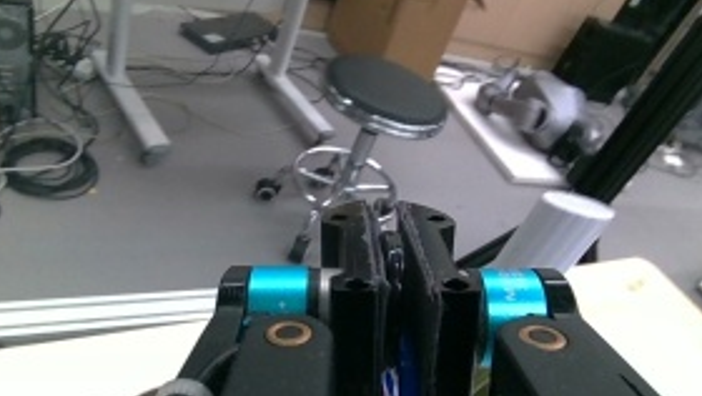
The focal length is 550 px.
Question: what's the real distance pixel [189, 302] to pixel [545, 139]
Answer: 1.73 m

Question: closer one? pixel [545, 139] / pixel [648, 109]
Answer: Pixel [648, 109]

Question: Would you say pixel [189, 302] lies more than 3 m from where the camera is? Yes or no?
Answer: No

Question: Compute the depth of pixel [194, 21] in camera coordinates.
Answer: 2.20 m

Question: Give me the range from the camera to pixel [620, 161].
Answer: 1.36 m

